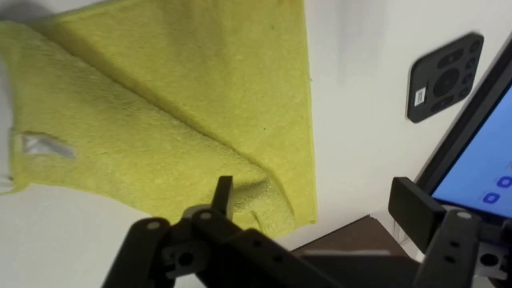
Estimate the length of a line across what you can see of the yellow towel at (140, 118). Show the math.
Actual size: about 23.4 cm
Opposite edges: (15, 118), (310, 118)
Apparent size = 310 - 15 = 295 px
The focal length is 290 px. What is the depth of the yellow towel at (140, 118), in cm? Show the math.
Distance from the camera = focal length * actual size / apparent size = 290 * 23.4 / 295 = 23.0 cm
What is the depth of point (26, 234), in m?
0.255
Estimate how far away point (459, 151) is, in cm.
39.5
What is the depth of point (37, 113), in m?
0.198
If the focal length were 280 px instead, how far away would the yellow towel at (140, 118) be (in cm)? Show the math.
Distance from the camera = focal length * actual size / apparent size = 280 * 23.4 / 295 = 22.2 cm
